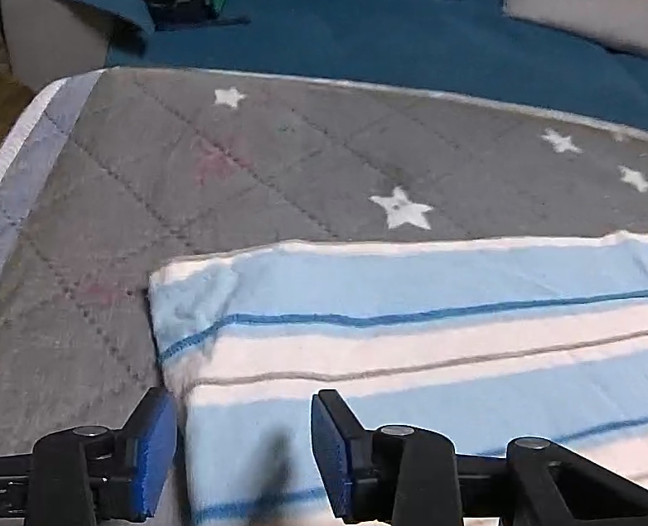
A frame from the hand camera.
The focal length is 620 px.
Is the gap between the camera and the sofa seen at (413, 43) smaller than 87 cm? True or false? False.
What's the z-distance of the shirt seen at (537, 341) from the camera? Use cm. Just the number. 23.9
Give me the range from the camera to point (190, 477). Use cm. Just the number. 17.7
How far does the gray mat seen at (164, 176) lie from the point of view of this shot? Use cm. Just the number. 28.9
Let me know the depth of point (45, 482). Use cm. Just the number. 8.1
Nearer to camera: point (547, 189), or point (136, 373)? point (136, 373)
